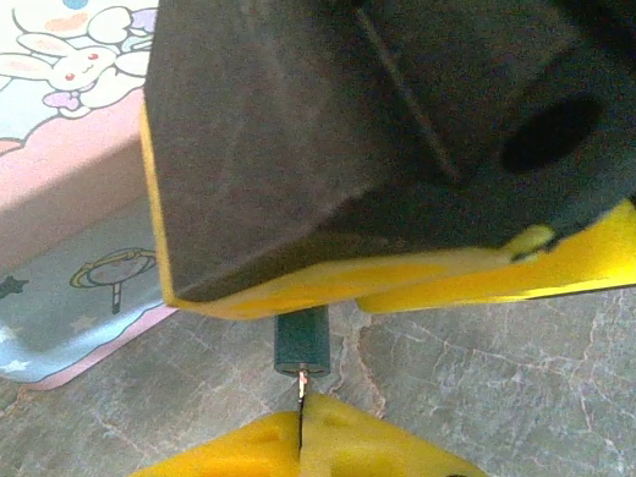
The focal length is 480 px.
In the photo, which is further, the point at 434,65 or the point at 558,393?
the point at 558,393

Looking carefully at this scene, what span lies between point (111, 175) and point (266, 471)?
0.057 metres

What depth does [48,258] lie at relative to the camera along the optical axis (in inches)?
3.53

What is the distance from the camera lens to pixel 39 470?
12.5 centimetres

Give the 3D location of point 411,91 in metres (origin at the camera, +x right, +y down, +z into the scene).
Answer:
(0.007, -0.011, 0.036)

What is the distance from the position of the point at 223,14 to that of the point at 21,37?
7.4 centimetres

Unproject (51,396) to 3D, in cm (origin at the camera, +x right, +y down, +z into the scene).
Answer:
(-7.7, 4.6, 13.5)

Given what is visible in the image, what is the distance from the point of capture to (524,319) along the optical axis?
145mm

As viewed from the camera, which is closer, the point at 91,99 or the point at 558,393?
the point at 91,99

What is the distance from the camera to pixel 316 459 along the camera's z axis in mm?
65

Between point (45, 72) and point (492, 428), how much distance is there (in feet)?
0.448

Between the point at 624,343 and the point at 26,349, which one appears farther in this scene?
the point at 624,343

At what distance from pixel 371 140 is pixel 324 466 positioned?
0.155 feet

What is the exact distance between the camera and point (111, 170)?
0.282 ft

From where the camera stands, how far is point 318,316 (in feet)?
0.318

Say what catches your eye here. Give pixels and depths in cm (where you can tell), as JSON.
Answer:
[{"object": "thin silvery key", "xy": [301, 382]}, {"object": "tiny teal padlock", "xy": [302, 343], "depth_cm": 9.2}]

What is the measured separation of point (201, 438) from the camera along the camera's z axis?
0.424 ft

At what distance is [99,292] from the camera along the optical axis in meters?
0.110
